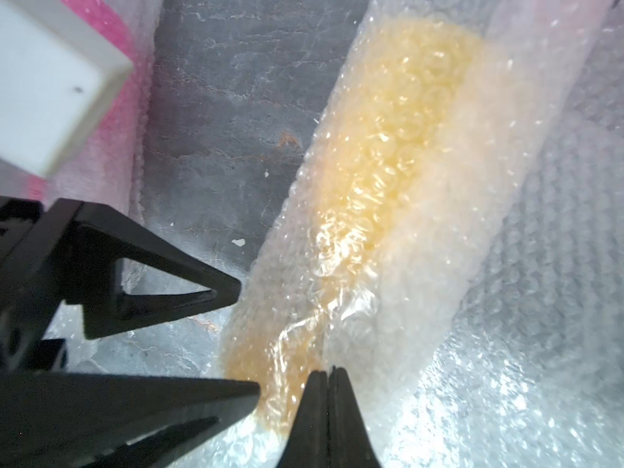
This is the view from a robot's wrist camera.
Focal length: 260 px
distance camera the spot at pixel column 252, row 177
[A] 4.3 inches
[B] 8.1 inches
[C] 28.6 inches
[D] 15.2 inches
[B] 8.1 inches
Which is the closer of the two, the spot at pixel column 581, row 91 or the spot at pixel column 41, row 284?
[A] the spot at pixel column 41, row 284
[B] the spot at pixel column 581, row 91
[A] the spot at pixel column 41, row 284
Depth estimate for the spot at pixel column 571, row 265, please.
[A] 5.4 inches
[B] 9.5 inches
[A] 5.4 inches
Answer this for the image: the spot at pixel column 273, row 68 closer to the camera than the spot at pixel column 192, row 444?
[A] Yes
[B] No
[B] No
